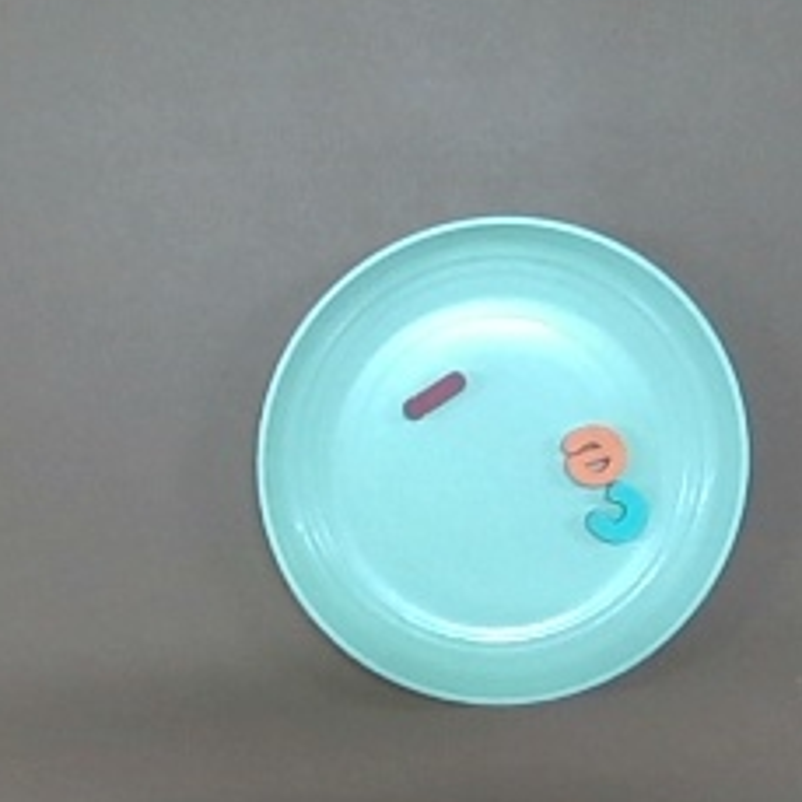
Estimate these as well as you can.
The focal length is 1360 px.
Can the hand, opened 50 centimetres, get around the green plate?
Yes.
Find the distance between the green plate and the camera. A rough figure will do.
57 centimetres.
